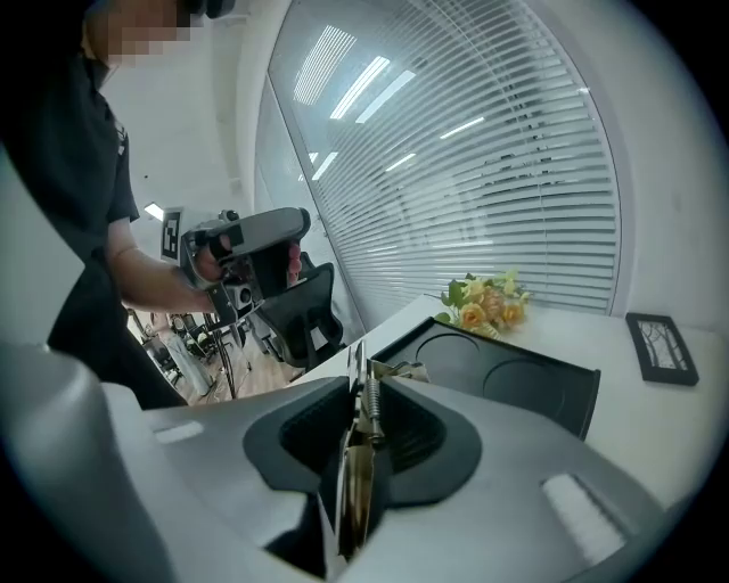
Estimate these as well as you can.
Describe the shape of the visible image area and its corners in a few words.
Rounded fisheye view, black corners
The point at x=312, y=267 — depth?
1071 millimetres
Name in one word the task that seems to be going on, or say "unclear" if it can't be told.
Unclear
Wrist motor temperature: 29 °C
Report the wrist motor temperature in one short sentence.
The wrist motor temperature is 29 °C.
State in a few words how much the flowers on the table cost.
Can't tell from the photo
